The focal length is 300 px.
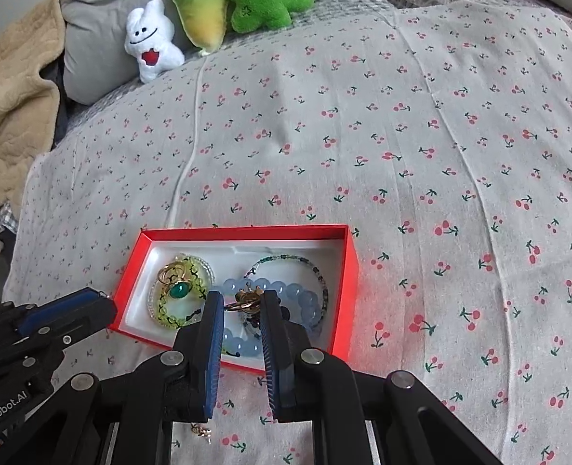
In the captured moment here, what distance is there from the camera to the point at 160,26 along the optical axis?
47.5 cm

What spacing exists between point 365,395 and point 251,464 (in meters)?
0.154

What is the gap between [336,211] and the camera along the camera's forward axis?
244 millimetres

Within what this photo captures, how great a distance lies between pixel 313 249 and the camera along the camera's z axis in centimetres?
19.2

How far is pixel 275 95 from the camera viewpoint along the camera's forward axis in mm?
327

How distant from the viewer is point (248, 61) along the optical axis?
36.5 cm

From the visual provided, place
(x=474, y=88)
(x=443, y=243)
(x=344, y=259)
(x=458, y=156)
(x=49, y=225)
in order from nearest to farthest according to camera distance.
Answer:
(x=344, y=259) → (x=443, y=243) → (x=458, y=156) → (x=474, y=88) → (x=49, y=225)

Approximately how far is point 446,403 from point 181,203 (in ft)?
1.005

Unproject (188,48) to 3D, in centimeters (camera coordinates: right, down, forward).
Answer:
(-19.9, -39.9, 52.7)

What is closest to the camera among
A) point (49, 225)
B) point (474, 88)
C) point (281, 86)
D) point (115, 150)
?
point (474, 88)

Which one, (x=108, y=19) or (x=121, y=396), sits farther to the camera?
(x=108, y=19)

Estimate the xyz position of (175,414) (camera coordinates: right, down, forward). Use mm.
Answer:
(-27, 47, 62)

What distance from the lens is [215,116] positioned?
363 mm

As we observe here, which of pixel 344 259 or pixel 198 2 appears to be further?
pixel 198 2

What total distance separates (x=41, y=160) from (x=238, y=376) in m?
0.783

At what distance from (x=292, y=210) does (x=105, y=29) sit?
71.1cm

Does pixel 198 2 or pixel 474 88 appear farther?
pixel 198 2

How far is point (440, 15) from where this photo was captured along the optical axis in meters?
0.298

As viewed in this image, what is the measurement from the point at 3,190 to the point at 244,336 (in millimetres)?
1025

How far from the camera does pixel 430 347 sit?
164mm

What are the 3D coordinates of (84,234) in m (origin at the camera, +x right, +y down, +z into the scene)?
(-0.290, 0.005, 0.357)

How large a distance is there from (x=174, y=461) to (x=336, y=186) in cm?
26.7

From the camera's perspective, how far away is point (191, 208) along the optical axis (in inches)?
11.82
